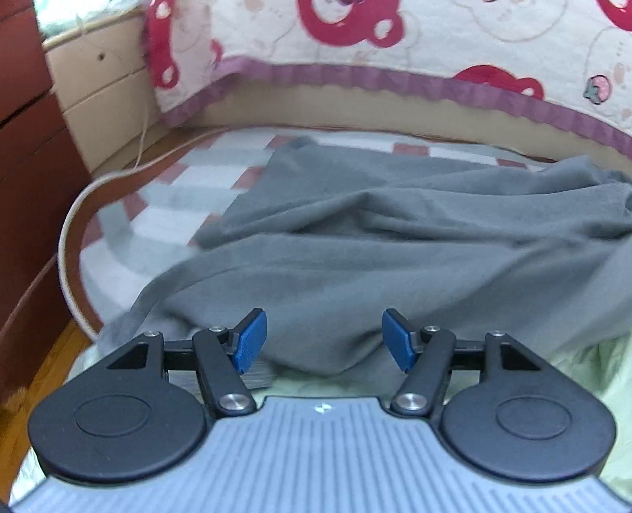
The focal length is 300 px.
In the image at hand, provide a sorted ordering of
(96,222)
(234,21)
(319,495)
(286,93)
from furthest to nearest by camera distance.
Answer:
(286,93) > (234,21) > (96,222) > (319,495)

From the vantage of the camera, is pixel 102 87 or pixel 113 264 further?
pixel 102 87

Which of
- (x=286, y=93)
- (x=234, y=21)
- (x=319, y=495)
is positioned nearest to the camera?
(x=319, y=495)

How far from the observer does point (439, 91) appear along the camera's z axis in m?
0.491

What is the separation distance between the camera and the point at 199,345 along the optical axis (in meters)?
0.092

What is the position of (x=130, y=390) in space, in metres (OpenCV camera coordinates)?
(-0.048, 0.034, 0.061)

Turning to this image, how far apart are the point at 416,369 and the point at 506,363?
3.7 centimetres

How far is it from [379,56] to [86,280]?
0.626 m

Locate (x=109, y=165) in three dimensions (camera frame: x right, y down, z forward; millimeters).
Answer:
(-496, -221, 573)

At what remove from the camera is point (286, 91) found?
1.940 ft

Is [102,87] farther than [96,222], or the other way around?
[102,87]

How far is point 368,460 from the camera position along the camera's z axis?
0.047 meters

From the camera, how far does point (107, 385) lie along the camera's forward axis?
6.1 cm

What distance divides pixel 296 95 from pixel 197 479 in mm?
679

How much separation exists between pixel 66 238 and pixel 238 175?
0.315 m

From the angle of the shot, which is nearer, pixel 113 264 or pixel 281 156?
pixel 113 264

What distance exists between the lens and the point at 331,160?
48.5 cm

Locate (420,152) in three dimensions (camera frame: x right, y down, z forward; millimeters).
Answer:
(198, -200, 527)

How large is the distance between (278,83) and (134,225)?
1.362ft

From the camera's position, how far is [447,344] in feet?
0.300

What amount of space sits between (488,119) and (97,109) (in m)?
0.846

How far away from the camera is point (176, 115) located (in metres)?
0.659

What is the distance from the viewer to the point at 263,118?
65.5 cm
